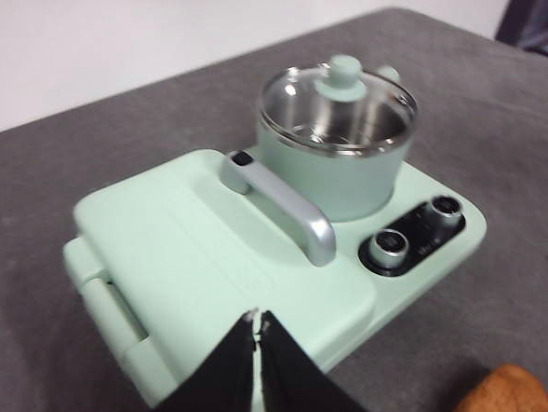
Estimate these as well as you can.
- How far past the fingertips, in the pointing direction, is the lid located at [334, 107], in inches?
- 12.6 in ahead.
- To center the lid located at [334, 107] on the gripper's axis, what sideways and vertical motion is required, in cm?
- The gripper should go 7.4 cm to the right and 3.3 cm up.
